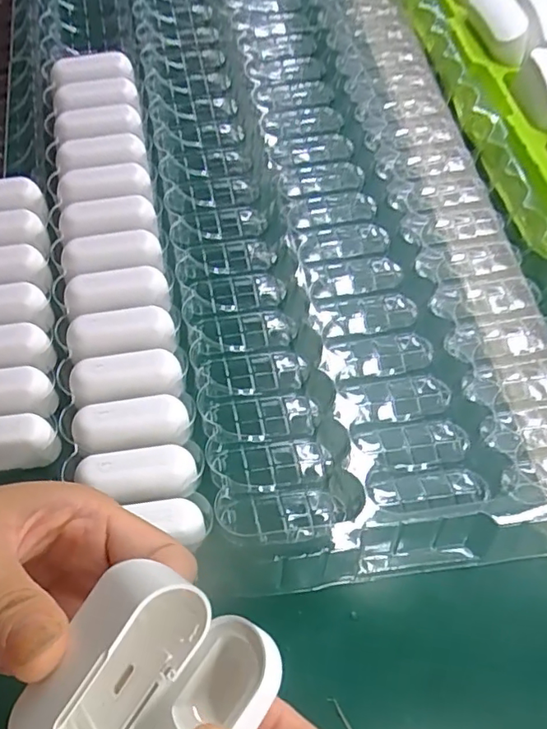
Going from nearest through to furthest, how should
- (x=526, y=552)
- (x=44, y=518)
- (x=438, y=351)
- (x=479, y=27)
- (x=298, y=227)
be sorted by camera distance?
(x=44, y=518) → (x=526, y=552) → (x=438, y=351) → (x=298, y=227) → (x=479, y=27)

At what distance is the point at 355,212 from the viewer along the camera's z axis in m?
0.430

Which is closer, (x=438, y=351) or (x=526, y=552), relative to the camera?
(x=526, y=552)

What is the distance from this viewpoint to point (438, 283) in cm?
39.3

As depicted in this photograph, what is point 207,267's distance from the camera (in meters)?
0.384

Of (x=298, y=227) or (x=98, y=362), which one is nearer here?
(x=98, y=362)

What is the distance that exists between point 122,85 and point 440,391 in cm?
31.9

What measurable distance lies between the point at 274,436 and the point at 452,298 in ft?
0.488

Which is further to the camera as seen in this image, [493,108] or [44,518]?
[493,108]

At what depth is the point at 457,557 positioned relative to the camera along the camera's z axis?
286 mm

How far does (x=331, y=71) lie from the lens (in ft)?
1.689

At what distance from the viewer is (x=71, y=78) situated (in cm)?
45.3

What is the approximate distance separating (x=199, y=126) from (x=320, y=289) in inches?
7.01

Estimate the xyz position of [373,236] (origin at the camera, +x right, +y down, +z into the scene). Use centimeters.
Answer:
(6.0, -7.7, 41.7)

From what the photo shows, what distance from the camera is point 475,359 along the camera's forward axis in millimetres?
362

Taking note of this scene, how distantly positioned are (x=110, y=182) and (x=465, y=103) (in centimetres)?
27.2

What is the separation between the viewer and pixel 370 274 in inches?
15.57

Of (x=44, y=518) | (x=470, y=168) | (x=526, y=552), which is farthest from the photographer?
(x=470, y=168)

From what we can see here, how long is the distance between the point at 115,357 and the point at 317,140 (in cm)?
25.2

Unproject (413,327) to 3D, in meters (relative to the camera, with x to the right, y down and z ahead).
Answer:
(0.081, -0.016, 0.373)

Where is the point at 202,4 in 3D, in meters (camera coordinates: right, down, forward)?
(-0.072, -0.300, 0.566)

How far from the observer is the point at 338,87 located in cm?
50.3

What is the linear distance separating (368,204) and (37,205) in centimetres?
22.6
